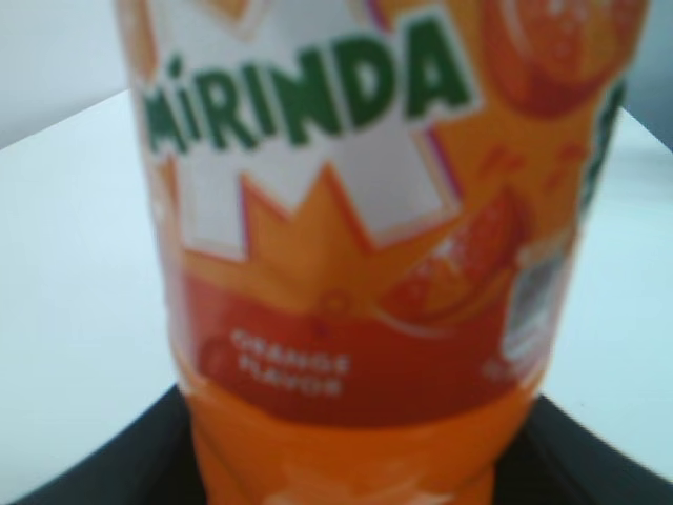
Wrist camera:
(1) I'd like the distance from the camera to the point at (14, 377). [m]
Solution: 0.204
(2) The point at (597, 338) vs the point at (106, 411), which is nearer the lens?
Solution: point at (106, 411)
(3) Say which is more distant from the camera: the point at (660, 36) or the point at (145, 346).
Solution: point at (660, 36)
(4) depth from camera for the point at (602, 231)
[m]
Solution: 0.308
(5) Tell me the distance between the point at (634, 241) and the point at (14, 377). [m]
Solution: 0.315
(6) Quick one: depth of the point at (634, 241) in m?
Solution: 0.298
